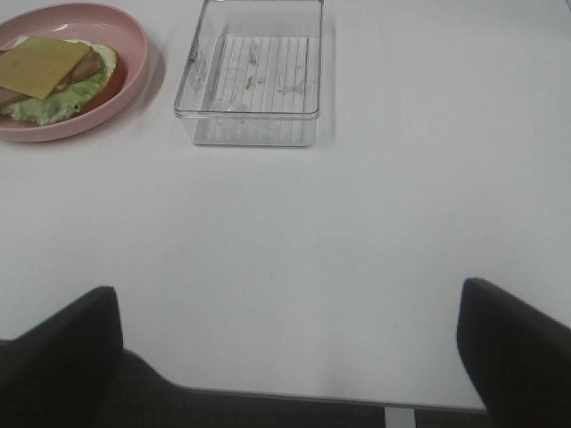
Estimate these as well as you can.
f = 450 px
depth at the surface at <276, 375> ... 31.2 centimetres
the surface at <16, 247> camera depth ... 38.1 centimetres
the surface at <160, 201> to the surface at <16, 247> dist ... 12.3 centimetres
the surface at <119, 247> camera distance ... 37.6 centimetres
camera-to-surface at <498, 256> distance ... 35.4 centimetres
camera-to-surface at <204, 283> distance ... 35.4 centimetres
